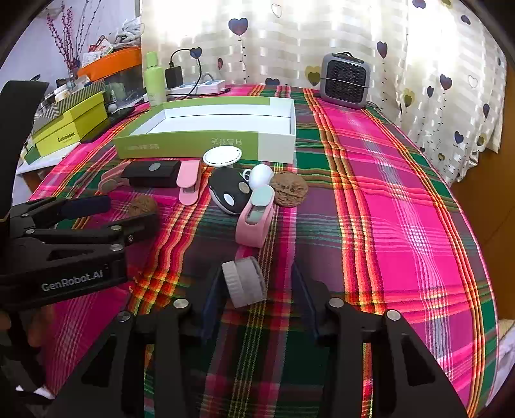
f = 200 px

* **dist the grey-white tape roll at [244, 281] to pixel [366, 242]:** 10.2 centimetres
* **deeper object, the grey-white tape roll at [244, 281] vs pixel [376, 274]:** pixel [376, 274]
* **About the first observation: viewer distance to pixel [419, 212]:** 16.1 centimetres
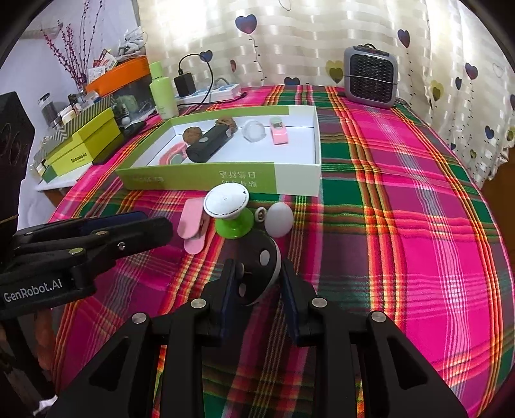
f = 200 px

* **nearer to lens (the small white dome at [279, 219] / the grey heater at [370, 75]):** the small white dome
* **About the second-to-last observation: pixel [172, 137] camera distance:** 19.9 centimetres
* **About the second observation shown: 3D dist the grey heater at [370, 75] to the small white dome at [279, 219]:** 37.7 centimetres
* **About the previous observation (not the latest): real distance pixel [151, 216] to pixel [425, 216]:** 26.1 centimetres
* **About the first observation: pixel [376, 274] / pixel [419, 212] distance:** 10.9 centimetres
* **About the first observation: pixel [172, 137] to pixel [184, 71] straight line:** 55.9 centimetres
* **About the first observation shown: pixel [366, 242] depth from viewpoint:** 13.8 centimetres
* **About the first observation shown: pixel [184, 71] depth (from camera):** 53.0 centimetres
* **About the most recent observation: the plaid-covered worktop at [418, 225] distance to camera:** 13.2 centimetres
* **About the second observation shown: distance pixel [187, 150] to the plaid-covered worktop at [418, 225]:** 26.0 centimetres
